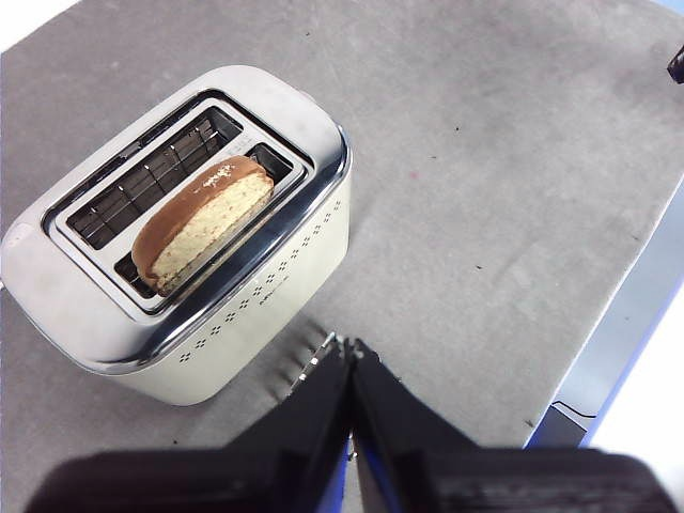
<question>Determine whether the surface at [146, 124] is positioned farther from the camera than the surface at [305, 32]. Yes or no?</question>
<answer>No</answer>
<question>Is it more than 18cm from the camera to the surface at [266, 186]? Yes or no?</question>
<answer>Yes</answer>
<question>Could you check if the surface at [435, 317] is closer to the camera than 90cm? Yes or no?</question>
<answer>Yes</answer>
<question>Measure the surface at [296, 220] to the surface at [288, 182], straight line. Report lengths in cm.</question>
<answer>About 3.2cm</answer>
<question>Which object, the surface at [288, 182] or the surface at [420, 126], has more distance to the camera?</question>
<answer>The surface at [420, 126]</answer>
<question>How far is the surface at [435, 317] to the surface at [266, 186]? Report lengths in cm.</question>
<answer>About 25.3cm</answer>
<question>What's the camera depth reading for the surface at [296, 220]? Report lengths in cm.</question>
<answer>About 34.5cm</answer>
<question>The surface at [420, 126] and the surface at [146, 124]: distance? Report lengths in cm.</question>
<answer>About 33.8cm</answer>
